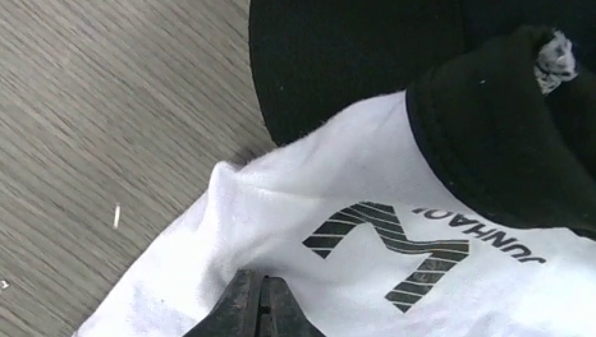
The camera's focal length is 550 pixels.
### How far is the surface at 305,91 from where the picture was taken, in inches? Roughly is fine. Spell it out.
four inches

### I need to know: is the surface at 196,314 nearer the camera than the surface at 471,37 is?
no

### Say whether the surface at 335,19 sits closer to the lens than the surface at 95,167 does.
yes

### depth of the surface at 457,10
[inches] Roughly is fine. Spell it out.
four inches

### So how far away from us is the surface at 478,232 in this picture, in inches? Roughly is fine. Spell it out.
five inches

